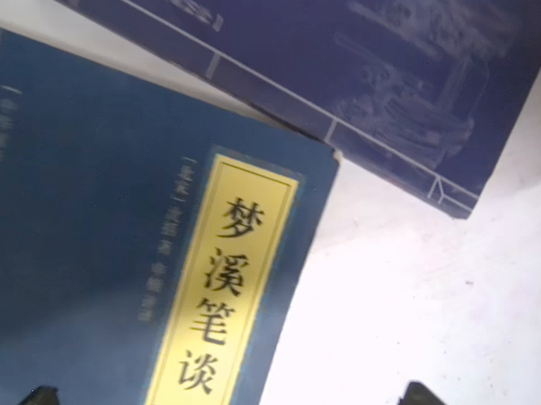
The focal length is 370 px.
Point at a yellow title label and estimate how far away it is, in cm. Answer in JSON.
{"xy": [249, 194], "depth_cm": 13.6}
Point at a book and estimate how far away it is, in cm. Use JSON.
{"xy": [119, 215], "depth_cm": 13.1}
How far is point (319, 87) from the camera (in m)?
0.134
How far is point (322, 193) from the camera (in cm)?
14.1
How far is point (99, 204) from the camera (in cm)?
13.0
